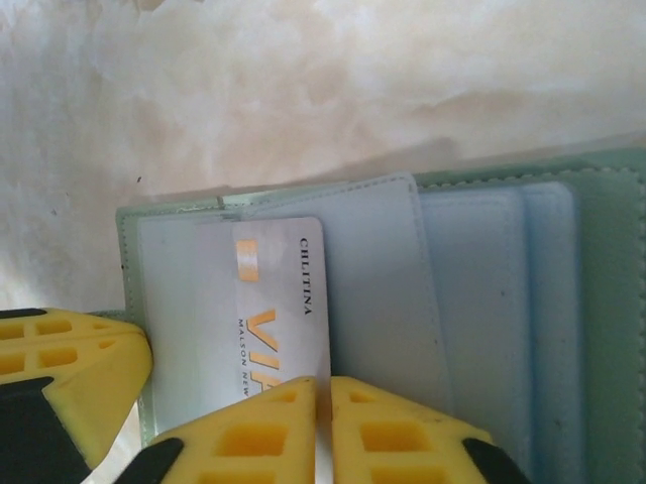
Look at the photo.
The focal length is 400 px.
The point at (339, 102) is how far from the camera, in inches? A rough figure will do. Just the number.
4
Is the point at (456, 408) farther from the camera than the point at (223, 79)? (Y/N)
N
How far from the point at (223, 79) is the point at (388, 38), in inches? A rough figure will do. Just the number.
2
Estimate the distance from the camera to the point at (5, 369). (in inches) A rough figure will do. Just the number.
5
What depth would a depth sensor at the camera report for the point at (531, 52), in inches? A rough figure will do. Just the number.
3
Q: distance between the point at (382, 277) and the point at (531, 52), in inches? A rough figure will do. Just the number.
2
